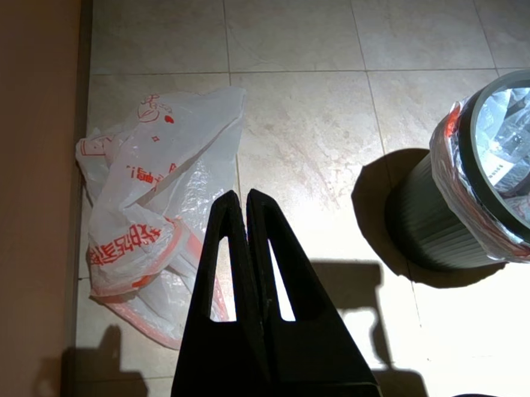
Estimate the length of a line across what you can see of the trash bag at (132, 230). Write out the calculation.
Physical span: about 39.3 cm
Opposite edges: (107, 306), (178, 93)
Span in pixels = sqrt((178 - 107)^2 + (306 - 93)^2) = 225 px
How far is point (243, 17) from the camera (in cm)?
102.1
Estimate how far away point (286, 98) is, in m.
0.935
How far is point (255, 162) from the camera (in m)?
0.867
